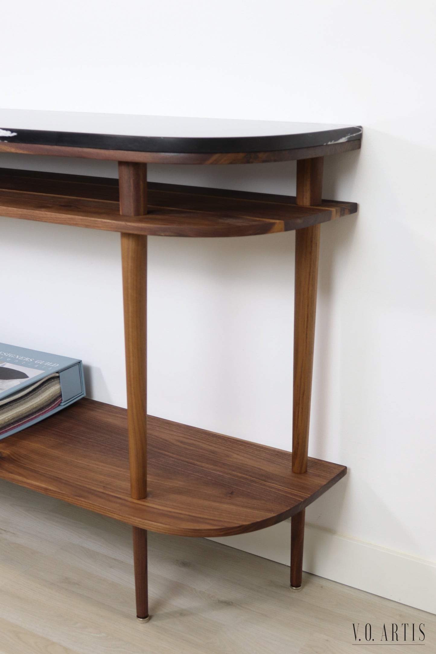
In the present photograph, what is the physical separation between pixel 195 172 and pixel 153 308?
274 millimetres

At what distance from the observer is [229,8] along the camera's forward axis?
1054 mm

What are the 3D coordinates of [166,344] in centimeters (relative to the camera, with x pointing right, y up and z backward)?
(-10, -3, -128)

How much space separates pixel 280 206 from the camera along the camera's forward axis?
38.6 inches

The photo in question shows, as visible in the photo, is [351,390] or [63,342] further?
[63,342]

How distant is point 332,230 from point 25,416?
2.21 ft

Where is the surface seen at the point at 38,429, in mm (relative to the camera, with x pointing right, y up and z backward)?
(-345, -196, -1268)

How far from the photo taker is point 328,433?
116 cm

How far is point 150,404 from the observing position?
1.34m

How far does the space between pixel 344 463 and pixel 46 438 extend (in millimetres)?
548

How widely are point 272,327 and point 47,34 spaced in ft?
2.34

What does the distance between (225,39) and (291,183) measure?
256mm

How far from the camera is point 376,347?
107 cm

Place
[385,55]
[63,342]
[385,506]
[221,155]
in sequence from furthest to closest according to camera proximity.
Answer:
[63,342]
[385,506]
[385,55]
[221,155]

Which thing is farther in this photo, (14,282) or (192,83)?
(14,282)

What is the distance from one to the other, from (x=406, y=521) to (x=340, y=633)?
0.69 feet

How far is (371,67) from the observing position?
38.0 inches

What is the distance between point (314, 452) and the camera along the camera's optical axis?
1.18 meters

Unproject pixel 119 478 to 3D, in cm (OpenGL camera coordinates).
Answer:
(-16, -25, -107)

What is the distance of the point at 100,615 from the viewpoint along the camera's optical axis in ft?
3.61

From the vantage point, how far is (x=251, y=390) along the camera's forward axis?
1214 millimetres

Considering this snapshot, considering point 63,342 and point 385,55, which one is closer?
point 385,55

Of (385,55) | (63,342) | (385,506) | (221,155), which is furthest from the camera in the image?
(63,342)
